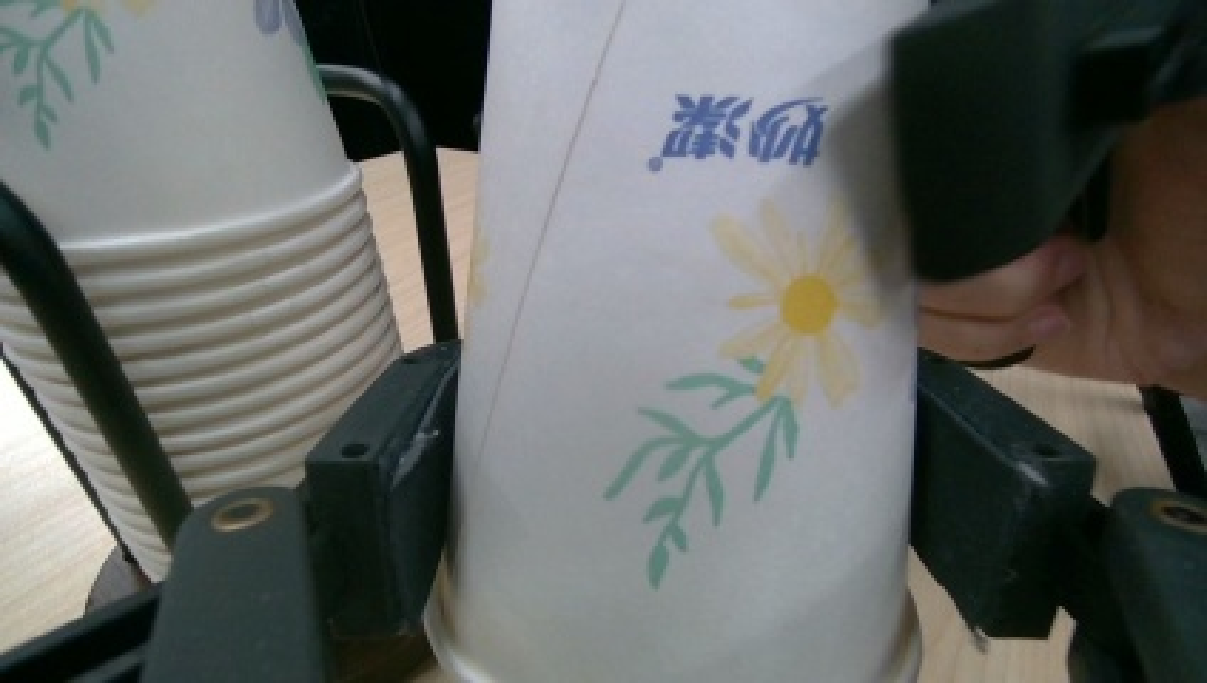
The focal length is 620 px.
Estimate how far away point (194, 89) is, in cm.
9.8
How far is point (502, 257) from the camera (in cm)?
6.3
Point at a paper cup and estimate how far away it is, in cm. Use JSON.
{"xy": [684, 402], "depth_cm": 5.7}
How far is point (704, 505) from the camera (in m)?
0.058
